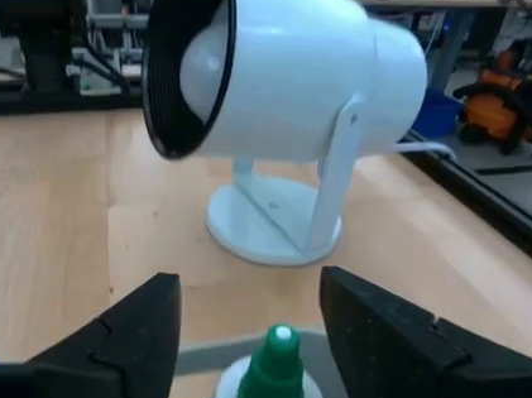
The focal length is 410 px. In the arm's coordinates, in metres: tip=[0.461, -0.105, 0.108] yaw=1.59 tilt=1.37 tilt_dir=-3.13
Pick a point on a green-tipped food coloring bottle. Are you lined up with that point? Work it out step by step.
Green-tipped food coloring bottle: at (272, 369)
Where the gripper would land if lowered straight down: below the image
Error right in the image ≈ 0.005 m
Error up in the image ≈ -0.017 m (measured parallel to the ground, though from here the point appears above the landing spot)
Image right, in the arm's axes = (cos(yaw), sin(yaw)) = (cos(1.59), sin(1.59)) = (-0.019, 1.000)
Image up, in the arm's axes = (-sin(yaw), cos(yaw)) = (-1.000, -0.019)
Move = error right × image right + error up × image up = 0.005 × (-0.019, 1.000) + (-0.017) × (-1.000, -0.019) = (0.017, 0.005) m
Goal = tip + move = (0.461, -0.105) + (0.017, 0.005) = (0.478, -0.100) m
Distance to move = √(0.017² + 0.005²) = 0.018 m
Lined up (within 0.02 m)? 0.018 < 0.02, so yes
